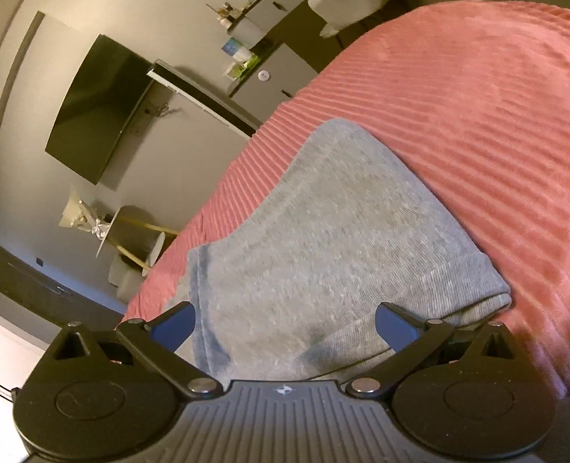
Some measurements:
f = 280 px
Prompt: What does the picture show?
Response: A gripper is close to a folded grey cloth lying on a reddish striped cover, with a room tilted in the background.

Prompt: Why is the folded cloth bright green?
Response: The folded cloth is actually grey, not green.

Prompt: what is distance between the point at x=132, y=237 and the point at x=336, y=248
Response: 221.8 cm

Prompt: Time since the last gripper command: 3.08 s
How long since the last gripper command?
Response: 3.08 s

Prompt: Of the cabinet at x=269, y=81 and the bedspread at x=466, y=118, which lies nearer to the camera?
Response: The bedspread

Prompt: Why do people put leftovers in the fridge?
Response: The cold slows the growth of germs, so the food keeps longer.

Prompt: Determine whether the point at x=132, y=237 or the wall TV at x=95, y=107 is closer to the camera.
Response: The wall TV

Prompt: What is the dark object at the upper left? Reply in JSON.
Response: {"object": "TV"}

